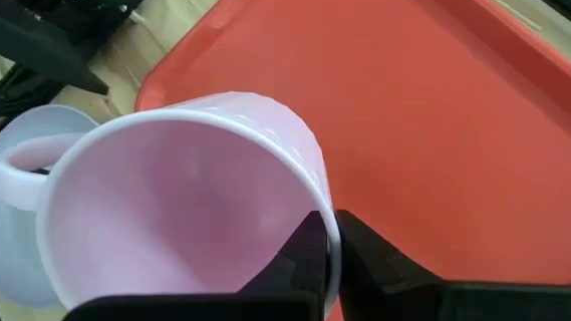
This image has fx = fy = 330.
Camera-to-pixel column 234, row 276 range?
15.3cm
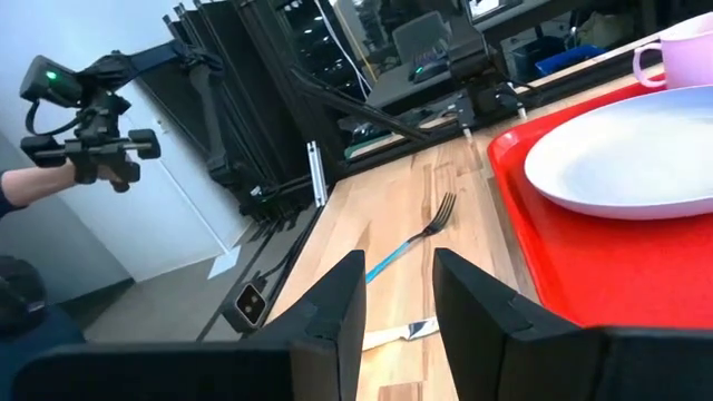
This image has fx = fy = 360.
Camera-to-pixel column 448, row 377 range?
29.4cm
